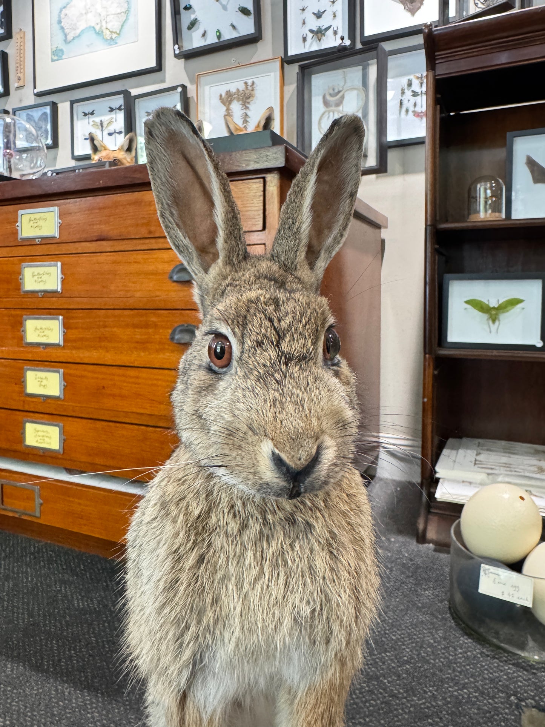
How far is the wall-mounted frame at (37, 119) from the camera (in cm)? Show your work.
Edges: (48, 101), (48, 148)
Real size: about 15.6 cm
Apparent size = 148 - 101 = 47 px
Focal length: about 480 px
Distance from the camera = focal length * real size / apparent size = 480 * 15.6 / 47 = 159.3 cm
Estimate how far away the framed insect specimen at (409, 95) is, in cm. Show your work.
Edges: (405, 47), (405, 144)
Real size: about 23.7 cm
Apparent size = 144 - 47 = 97 px
Distance from the camera = focal length * real size / apparent size = 480 * 23.7 / 97 = 117.3 cm
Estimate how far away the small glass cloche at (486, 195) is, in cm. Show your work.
Edges: (486, 175), (486, 220)
Real size: about 9.7 cm
Apparent size = 220 - 175 = 45 px
Distance from the camera = focal length * real size / apparent size = 480 * 9.7 / 45 = 103.5 cm
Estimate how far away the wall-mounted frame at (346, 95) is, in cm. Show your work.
Edges: (363, 46), (363, 174)
Real size: about 31.8 cm
Apparent size = 174 - 46 = 128 px
Distance from the camera = focal length * real size / apparent size = 480 * 31.8 / 128 = 119.2 cm
